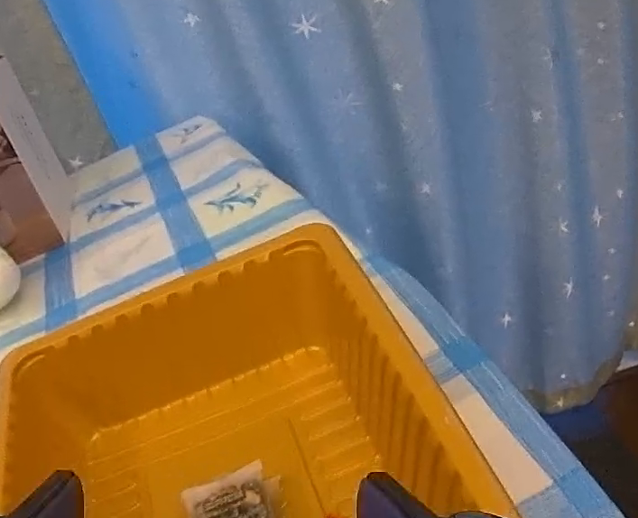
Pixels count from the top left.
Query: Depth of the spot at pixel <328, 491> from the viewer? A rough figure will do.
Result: 326mm
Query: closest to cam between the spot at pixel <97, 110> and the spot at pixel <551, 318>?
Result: the spot at pixel <97, 110>
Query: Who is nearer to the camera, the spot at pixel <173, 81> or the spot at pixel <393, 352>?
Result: the spot at pixel <393, 352>
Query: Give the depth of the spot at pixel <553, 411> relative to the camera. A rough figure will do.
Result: 1211mm
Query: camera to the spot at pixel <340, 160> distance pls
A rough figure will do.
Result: 873mm
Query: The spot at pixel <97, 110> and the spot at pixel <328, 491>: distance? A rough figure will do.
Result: 628mm
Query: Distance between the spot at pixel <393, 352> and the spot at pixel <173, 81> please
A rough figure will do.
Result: 609mm
